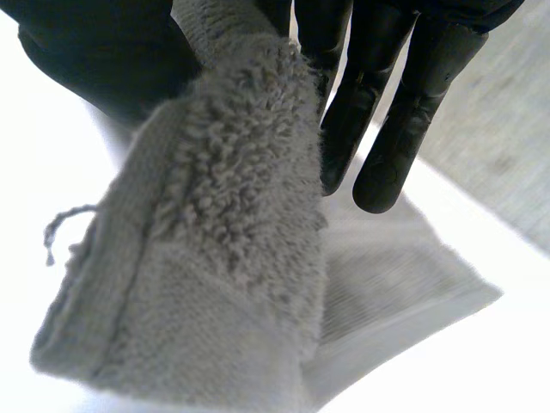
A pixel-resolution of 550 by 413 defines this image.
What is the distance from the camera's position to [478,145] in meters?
0.54

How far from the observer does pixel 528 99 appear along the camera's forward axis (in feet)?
1.61

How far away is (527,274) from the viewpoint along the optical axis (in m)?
0.42

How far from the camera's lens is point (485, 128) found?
0.53 metres

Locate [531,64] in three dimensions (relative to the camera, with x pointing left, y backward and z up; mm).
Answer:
(-375, -484, 200)

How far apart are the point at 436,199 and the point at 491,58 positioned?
9.31 inches

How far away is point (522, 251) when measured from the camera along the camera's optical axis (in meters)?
0.48

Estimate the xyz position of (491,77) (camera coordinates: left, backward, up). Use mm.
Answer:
(-338, -517, 194)

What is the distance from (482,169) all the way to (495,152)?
0.105 feet

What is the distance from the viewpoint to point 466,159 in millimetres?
556

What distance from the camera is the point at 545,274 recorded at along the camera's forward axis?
448 millimetres

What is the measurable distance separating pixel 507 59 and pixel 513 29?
0.04 meters

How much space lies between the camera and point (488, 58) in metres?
0.52

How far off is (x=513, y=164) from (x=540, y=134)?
0.174ft
